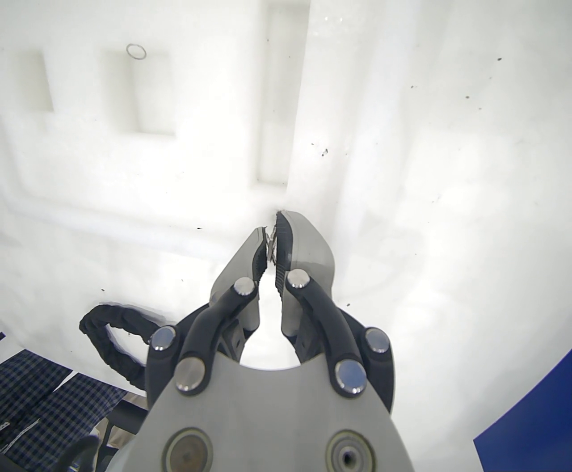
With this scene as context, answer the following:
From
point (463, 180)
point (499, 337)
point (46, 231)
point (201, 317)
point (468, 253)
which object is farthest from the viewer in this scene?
point (46, 231)

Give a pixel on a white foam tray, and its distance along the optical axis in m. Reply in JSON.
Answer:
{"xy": [81, 187], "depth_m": 0.175}

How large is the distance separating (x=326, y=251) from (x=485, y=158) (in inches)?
4.87

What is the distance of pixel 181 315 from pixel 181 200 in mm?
163

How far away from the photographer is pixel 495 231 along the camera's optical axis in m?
0.142

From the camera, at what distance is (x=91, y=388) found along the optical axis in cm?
68.2

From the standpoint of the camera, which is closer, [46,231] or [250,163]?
[250,163]

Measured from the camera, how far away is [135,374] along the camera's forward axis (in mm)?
328

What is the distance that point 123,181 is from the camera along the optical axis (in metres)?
0.165

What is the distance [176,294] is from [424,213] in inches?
9.96

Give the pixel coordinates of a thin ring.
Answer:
[136, 50]

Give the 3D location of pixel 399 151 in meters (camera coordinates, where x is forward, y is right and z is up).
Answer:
(0.132, 0.079, 0.051)

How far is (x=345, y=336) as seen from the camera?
67 mm

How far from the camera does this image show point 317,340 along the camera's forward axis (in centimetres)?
7.2

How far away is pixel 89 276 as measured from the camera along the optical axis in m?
0.263

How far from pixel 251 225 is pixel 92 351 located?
42.8 centimetres

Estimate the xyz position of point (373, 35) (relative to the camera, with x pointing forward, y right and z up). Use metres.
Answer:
(0.098, 0.049, 0.098)

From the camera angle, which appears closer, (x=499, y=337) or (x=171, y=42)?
(x=171, y=42)

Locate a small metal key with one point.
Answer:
(270, 244)

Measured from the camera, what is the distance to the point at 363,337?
0.231 feet
